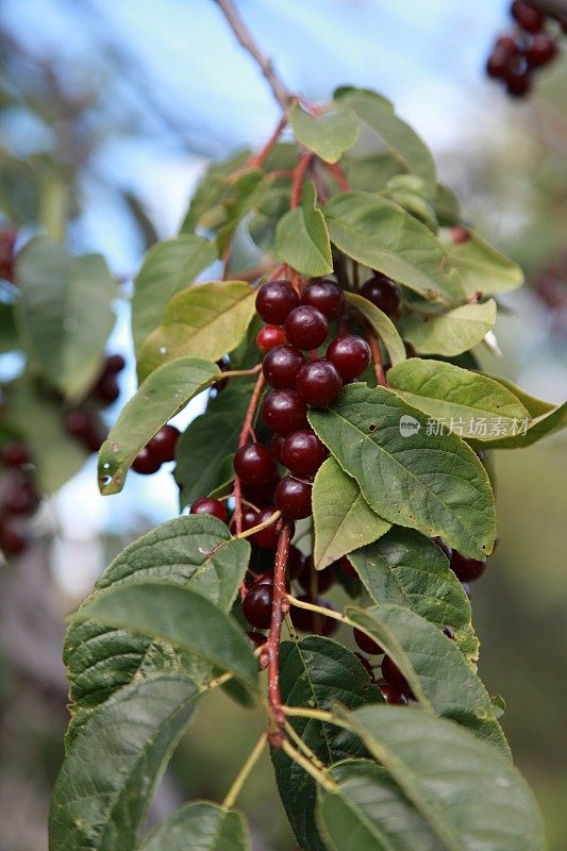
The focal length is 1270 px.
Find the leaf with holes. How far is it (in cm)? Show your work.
Position in the image: (409, 467)
Endpoints: (334, 403), (494, 539)
Size in the image = √((494 - 334)² + (539 - 403)²) = 210 px
Actual size ≈ 4.1 cm
Depth = focal length × actual size / size in the image = 1270 × 4.1 / 210 = 24.8 cm
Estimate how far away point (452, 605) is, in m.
0.246
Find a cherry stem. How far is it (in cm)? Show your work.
Position in the image: (276, 633)
Endpoints: (273, 746), (284, 520)
Size in the image = √((284 - 273)² + (746 - 520)²) = 226 px
Actual size ≈ 4.2 cm
Depth = focal length × actual size / size in the image = 1270 × 4.2 / 226 = 23.6 cm
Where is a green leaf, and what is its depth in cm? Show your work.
Position in the image: (138, 653)
Endpoints: (68, 738), (223, 523)
Size in the image = √((223 - 68)² + (738 - 523)²) = 265 px
Actual size ≈ 5.0 cm
Depth = focal length × actual size / size in the image = 1270 × 5.0 / 265 = 24.0 cm
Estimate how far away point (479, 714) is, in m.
0.225
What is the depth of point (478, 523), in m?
0.247
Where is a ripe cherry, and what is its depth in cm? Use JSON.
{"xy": [259, 603], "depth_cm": 24.5}
